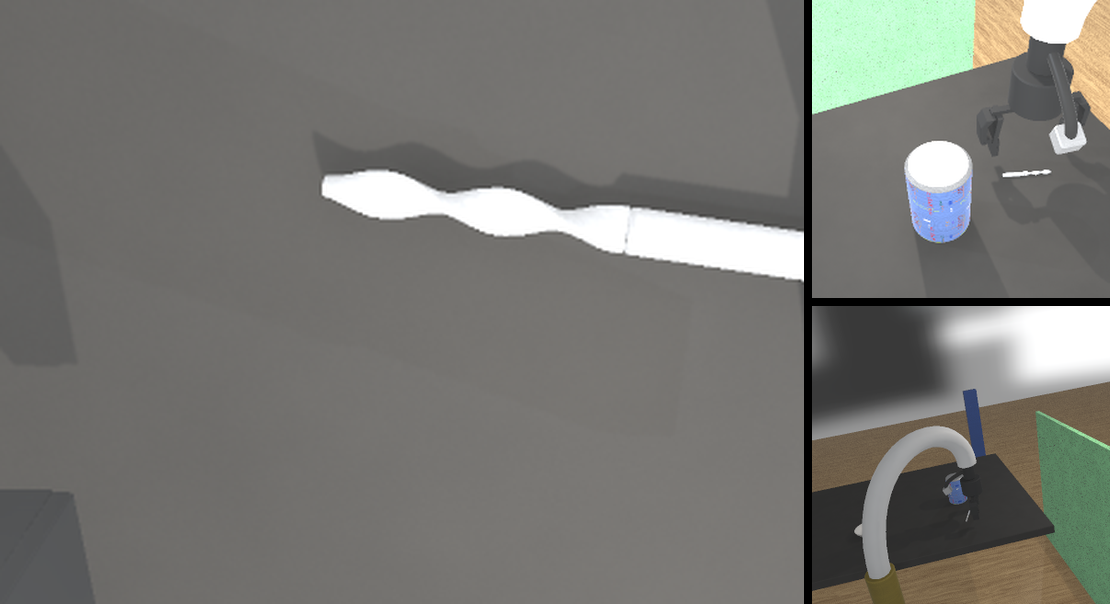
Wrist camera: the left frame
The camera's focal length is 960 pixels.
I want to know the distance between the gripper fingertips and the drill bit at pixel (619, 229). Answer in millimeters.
44 mm
